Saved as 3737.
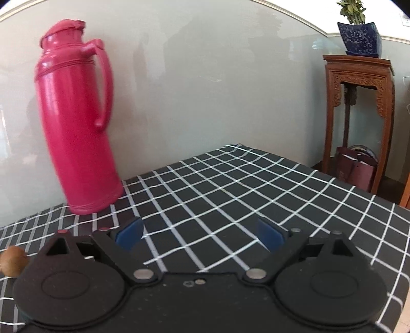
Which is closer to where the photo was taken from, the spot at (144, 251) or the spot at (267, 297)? the spot at (267, 297)
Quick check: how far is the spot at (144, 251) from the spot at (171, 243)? 3.8 cm
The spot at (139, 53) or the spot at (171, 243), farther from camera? the spot at (139, 53)
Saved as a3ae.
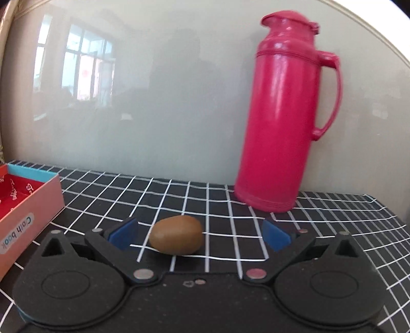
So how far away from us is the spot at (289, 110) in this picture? 27.4 cm
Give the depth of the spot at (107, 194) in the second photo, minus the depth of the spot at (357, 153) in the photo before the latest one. -37.9 cm
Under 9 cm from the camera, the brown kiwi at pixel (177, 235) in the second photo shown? no
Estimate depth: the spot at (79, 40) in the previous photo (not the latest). 22.9 cm
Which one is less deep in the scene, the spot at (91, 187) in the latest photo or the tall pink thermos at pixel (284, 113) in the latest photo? the tall pink thermos at pixel (284, 113) in the latest photo
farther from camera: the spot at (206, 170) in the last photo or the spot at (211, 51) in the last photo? the spot at (206, 170) in the last photo
